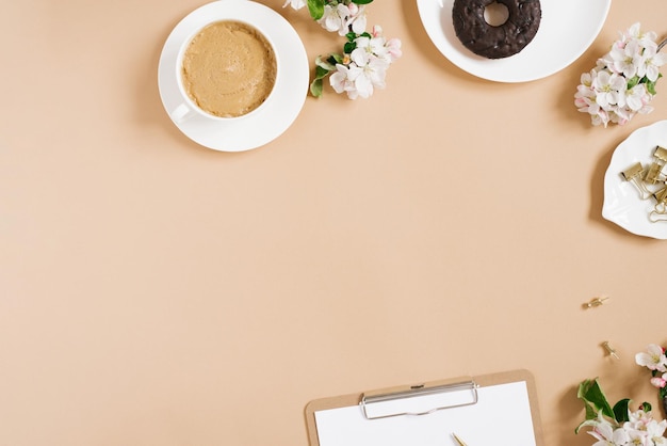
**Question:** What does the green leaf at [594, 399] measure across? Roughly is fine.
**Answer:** Around 2 cm

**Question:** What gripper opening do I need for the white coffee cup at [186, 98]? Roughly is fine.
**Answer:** Around 9 cm

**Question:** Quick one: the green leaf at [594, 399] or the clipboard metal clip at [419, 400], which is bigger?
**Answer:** The clipboard metal clip

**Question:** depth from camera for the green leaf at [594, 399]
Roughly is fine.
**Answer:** Around 97 cm

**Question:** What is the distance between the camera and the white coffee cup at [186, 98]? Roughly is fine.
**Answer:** Around 91 cm

